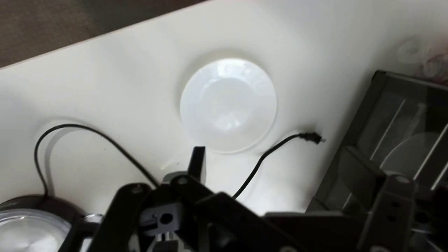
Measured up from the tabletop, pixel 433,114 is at 14.4 cm.
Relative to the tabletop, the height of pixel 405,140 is 13.1 cm.
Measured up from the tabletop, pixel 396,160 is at 13.6 cm.
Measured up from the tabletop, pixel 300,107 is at 0.0 cm.
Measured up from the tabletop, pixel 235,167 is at 0.0 cm.
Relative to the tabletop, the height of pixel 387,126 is 9.7 cm.
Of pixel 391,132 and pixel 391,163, pixel 391,163 is higher.
